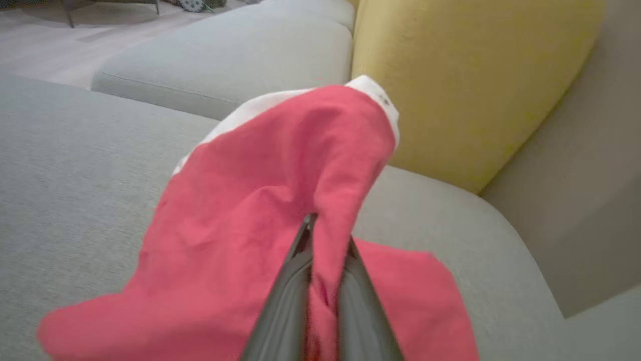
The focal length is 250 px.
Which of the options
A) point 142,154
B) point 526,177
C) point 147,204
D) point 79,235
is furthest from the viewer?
point 526,177

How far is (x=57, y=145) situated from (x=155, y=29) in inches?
67.45

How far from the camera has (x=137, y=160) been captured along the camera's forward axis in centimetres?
24.2

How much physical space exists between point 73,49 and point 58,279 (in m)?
1.554

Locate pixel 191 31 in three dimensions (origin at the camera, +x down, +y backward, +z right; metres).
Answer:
(-0.393, -0.562, -0.301)

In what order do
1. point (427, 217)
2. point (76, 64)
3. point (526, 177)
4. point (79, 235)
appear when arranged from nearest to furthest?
point (79, 235) < point (427, 217) < point (526, 177) < point (76, 64)

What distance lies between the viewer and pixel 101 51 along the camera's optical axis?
112.8 centimetres

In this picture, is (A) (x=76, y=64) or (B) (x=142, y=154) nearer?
(B) (x=142, y=154)

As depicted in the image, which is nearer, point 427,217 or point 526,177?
point 427,217

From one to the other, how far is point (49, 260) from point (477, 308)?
35.2 centimetres

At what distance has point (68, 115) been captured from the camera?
26.5cm

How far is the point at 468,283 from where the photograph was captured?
0.835 ft

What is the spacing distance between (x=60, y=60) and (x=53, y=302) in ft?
4.757

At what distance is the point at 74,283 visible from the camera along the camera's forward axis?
0.160 m

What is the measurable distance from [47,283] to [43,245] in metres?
0.032

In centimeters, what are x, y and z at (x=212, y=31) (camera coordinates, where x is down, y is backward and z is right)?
(-41.1, -58.9, -26.4)

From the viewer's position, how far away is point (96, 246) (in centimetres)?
17.8

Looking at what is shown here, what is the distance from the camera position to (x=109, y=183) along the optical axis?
21.6cm

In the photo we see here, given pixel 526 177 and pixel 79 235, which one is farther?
pixel 526 177

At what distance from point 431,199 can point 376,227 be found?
12.2cm

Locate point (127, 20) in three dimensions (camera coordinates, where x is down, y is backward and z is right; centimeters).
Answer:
(-110.4, -144.8, -118.3)

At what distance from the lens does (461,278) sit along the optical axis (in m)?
0.259

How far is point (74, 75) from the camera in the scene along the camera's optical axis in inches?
37.57
